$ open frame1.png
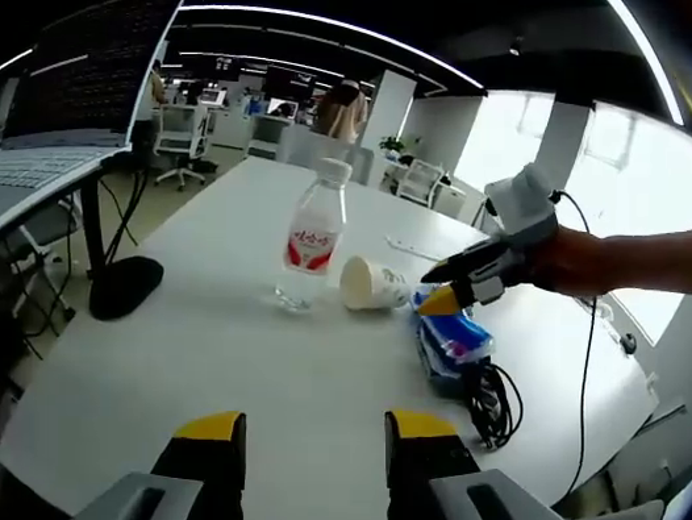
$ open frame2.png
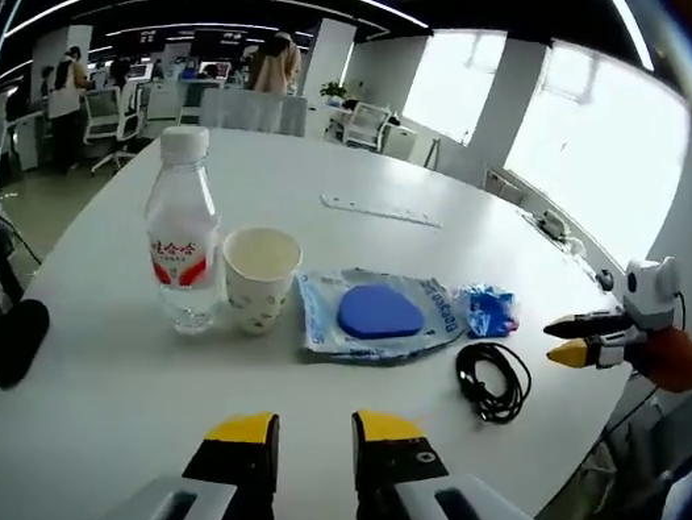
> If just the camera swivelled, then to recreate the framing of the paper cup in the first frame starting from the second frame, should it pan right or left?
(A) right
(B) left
(B) left
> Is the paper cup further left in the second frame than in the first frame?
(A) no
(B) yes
(B) yes
